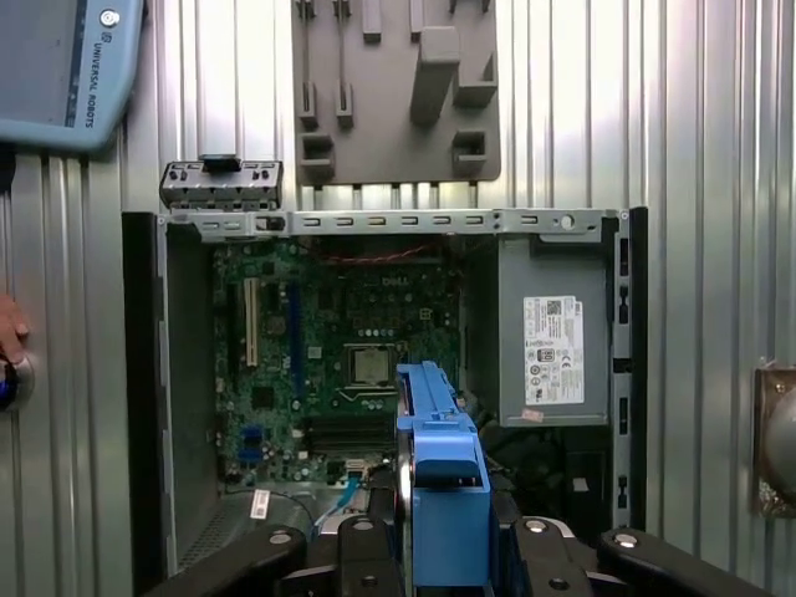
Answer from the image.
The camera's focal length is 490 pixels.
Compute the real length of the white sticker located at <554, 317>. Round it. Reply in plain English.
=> 8 centimetres end to end.
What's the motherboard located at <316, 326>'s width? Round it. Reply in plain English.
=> 24 centimetres
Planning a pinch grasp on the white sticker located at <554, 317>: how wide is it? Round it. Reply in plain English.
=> Probably around 4 centimetres.
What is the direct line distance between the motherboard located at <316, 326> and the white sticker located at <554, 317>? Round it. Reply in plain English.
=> About 24 centimetres.
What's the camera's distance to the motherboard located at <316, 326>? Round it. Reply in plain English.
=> Somewhere near 49 centimetres.
